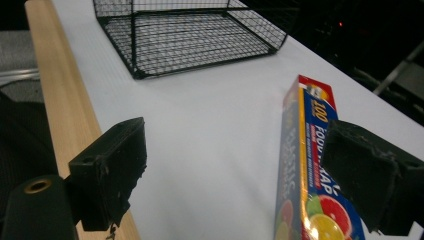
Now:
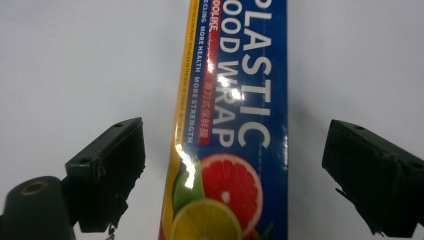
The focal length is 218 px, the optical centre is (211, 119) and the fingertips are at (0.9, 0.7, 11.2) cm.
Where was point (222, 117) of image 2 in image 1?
[324, 179]
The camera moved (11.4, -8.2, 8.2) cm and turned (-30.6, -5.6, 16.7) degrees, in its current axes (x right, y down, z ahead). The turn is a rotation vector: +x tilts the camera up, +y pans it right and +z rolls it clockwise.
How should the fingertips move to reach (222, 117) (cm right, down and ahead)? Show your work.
In image 1: (324, 179)
Lens distortion: small
Without the rotation = (324, 179) rotated by (30.6, 5.6, -16.7) degrees = (354, 18)
Parallax in x = 354 - 222 = 132 px
Pixels from centre = 354 - 211 = 143 px
Depth = (focal length · move right - pixels from centre · move ahead) / parallax = (218 · 11.4 - 143 · 8.2) / 132 = (2485.2 - 1172.6) / 132 = 1312.6 / 132 = 9.9 cm
Right of the camera = (x - centre x) · depth / focal length = (222 - 211) · 9.9 / 218 = 0.5 cm
Down from the camera = (y - centre y) · depth / focal length = (117 - 119) · 9.9 / 218 = -0.1 cm
Offset = (right, down, depth) - fingertips = (0.5, -0.1, 9.9) - (0.9, 0.7, 11.2) = (-0.4, -0.8, -1.3) cm
Between the fingers? maybe
